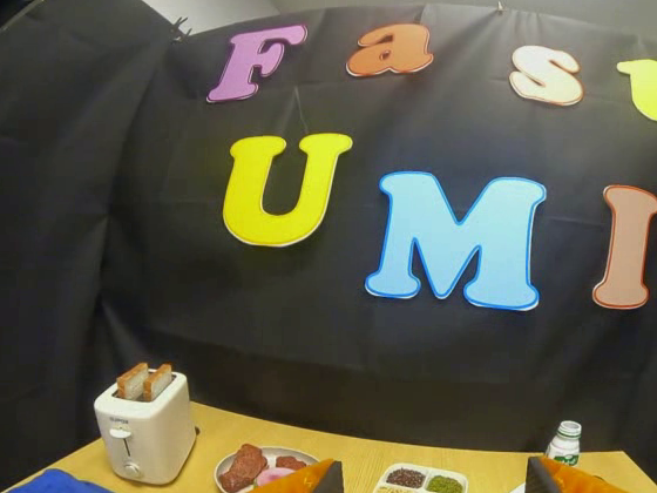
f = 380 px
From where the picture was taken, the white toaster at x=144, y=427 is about 481 mm away.
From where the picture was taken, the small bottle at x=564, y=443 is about 437 mm away.
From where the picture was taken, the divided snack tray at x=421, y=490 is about 519 mm away.
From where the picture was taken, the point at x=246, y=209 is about 971 mm away.
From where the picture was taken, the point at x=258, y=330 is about 911 mm away.
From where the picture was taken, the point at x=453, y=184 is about 825 mm away.
